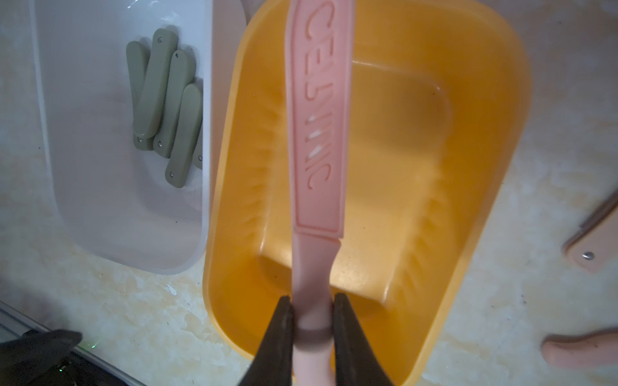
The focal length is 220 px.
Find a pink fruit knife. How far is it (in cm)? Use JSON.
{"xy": [317, 133], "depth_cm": 7.3}
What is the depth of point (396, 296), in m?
0.20
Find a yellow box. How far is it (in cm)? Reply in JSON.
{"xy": [521, 100], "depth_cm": 11.0}
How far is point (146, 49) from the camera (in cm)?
22.5
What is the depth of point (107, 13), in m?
0.21
